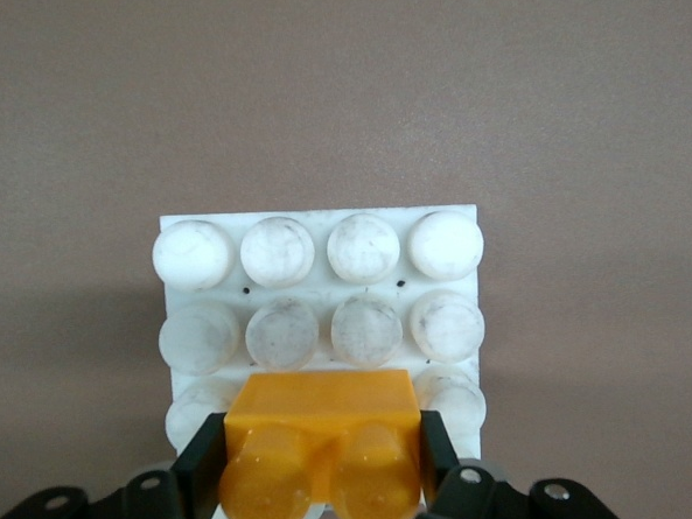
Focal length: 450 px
the small yellow-orange plastic two-stud block at pixel [322, 447] vs the surface at [96, 498] farther: The surface at [96, 498]
the surface at [386, 46] camera depth: 184 mm
camera depth of the surface at [629, 266]: 193 mm
depth at the surface at [588, 253]: 192 mm
